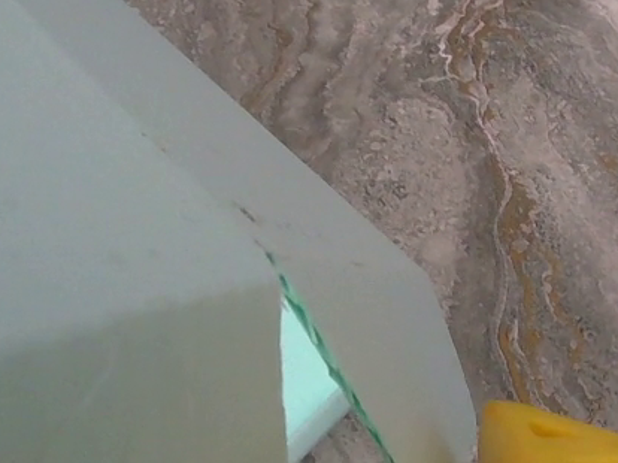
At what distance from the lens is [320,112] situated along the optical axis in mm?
230

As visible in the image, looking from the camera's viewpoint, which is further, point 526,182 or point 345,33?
point 345,33

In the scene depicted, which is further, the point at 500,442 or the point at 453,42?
the point at 453,42

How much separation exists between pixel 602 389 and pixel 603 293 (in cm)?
3.2

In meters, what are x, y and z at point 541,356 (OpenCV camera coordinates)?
(0.076, 0.041, 0.186)

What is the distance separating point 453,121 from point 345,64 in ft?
0.17

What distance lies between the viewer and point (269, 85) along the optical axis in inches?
9.37

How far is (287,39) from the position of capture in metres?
0.25

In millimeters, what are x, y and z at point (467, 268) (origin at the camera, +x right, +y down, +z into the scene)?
(56, 13, 200)

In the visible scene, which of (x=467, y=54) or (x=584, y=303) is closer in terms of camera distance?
(x=584, y=303)

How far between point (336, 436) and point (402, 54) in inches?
5.94

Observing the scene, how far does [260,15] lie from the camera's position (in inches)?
9.95

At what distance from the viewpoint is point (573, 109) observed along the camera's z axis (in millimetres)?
220

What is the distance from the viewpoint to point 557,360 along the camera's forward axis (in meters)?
0.18

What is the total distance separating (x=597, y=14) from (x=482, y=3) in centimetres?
4.9

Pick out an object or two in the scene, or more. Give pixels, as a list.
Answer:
- box (58,229)

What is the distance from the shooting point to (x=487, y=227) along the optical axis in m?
0.20

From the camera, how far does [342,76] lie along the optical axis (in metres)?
0.24
